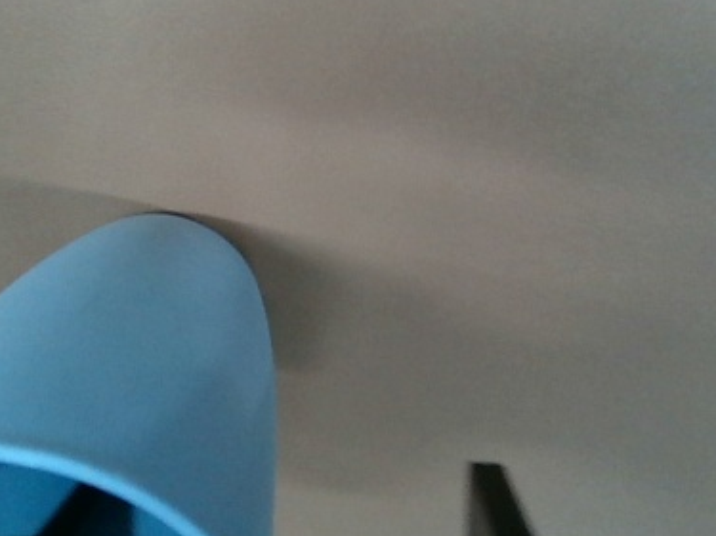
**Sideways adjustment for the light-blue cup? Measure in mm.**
28 mm left

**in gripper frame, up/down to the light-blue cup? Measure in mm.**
41 mm up

